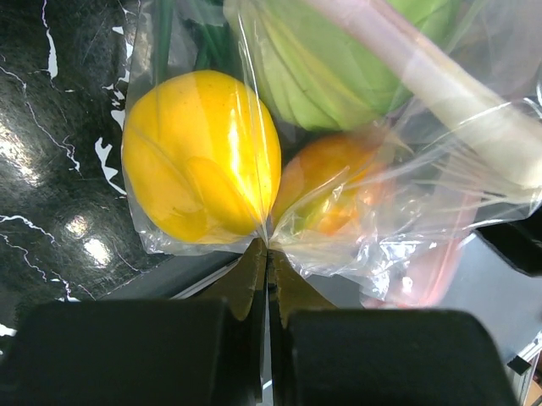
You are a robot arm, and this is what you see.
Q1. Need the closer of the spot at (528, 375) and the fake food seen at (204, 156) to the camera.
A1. The fake food seen at (204, 156).

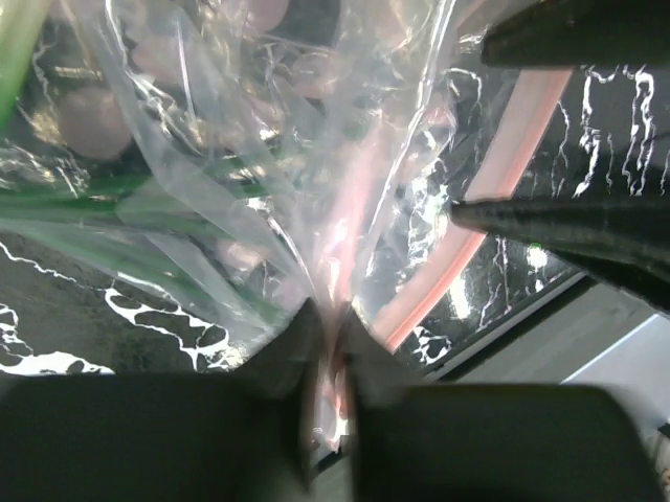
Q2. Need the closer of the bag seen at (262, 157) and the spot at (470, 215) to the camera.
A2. The spot at (470, 215).

